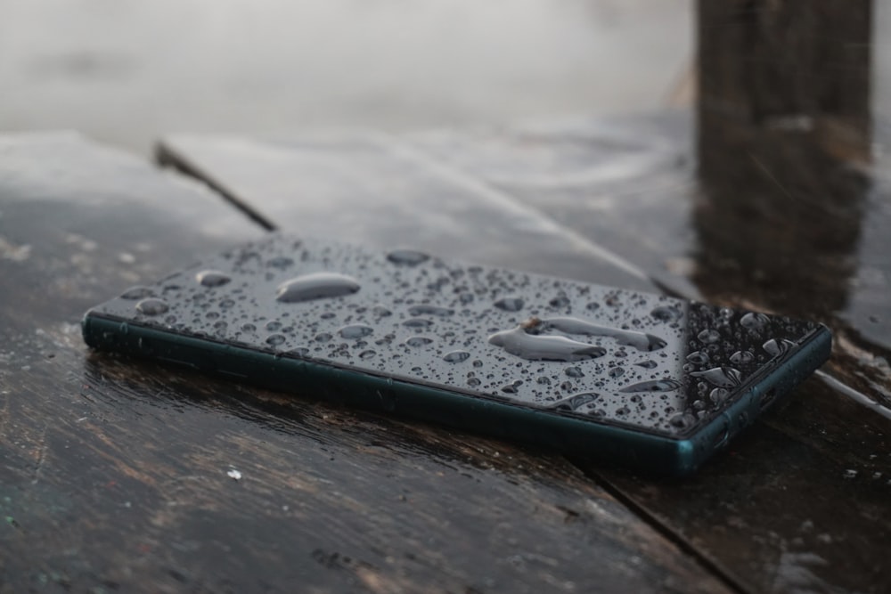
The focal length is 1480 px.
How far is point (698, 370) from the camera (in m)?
0.319
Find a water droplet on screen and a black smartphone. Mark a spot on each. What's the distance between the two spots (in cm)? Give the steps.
Water droplet on screen: at (544, 346), depth ~ 33.5 cm
Black smartphone: at (473, 347), depth ~ 33.8 cm
Difference in the image plane ~ 1.6 cm
Depth difference = 33.8 - 33.5 = 0.3 cm
Straight-line distance = sqrt(difference in the image plane**2 + depth difference**2) = sqrt(1.6**2 + 0.3**2) = 1.6 cm
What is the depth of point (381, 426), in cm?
32.4
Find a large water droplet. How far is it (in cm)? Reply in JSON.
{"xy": [603, 331], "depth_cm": 34.3}
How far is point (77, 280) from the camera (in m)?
0.418
